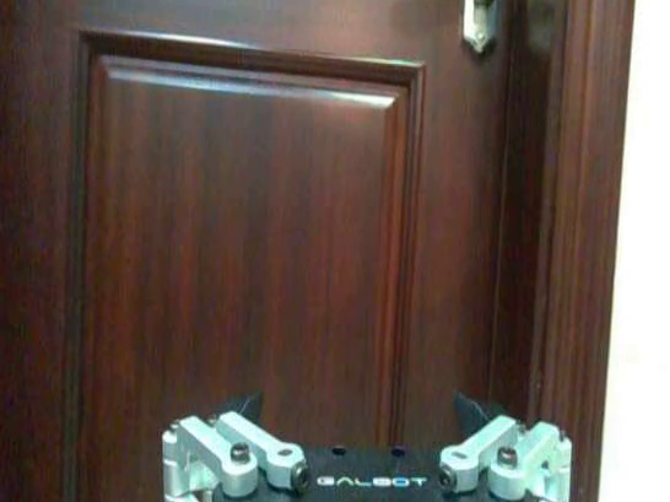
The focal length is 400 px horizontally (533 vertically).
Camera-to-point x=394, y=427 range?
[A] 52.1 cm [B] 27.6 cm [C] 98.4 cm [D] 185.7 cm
[A]
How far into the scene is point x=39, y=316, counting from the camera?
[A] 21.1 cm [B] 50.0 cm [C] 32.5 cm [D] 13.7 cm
[B]
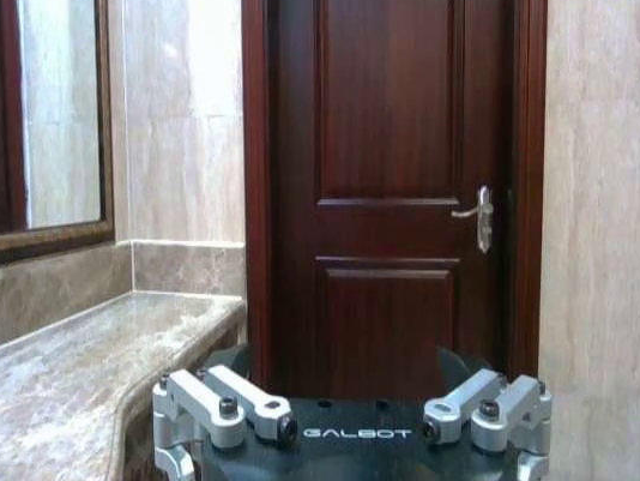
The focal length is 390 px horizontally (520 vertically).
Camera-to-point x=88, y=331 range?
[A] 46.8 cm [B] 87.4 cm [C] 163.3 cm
[B]
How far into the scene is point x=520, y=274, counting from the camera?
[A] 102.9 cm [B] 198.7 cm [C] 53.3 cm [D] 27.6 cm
[A]
